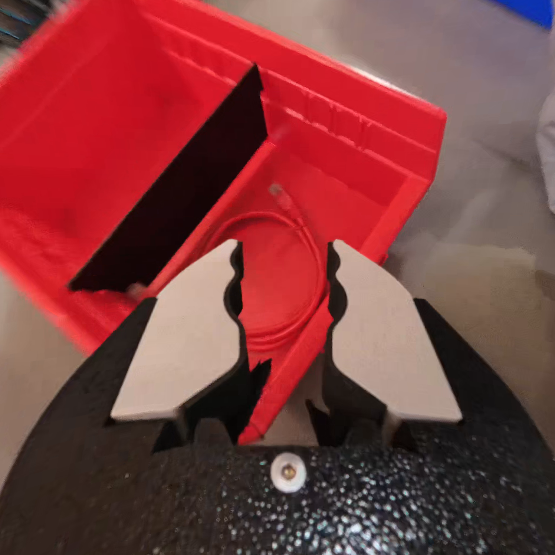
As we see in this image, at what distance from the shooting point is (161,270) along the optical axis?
0.266 meters

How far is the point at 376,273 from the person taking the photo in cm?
10.4

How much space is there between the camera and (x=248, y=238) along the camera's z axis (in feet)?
0.879

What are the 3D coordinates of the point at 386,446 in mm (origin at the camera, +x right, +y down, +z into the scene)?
(24, 37, 68)

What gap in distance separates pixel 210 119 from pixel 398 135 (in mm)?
126

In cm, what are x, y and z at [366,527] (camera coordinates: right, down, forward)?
(1.3, 3.6, 4.5)

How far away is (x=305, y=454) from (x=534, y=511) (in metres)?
0.038

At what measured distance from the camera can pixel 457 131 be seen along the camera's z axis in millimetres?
261

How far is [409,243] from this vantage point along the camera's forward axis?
24.8 centimetres

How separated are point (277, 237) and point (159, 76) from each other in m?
0.200

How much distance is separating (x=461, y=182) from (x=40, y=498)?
306mm

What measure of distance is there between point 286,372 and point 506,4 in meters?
0.403

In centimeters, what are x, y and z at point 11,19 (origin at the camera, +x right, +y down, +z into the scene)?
(-27.9, -27.3, 31.0)

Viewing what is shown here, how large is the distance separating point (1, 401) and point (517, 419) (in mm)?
369

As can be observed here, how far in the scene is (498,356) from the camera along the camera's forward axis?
22.1 cm

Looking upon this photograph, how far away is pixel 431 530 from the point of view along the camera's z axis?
45mm

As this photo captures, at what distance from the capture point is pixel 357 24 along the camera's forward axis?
0.994 ft

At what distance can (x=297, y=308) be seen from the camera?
24.7 cm
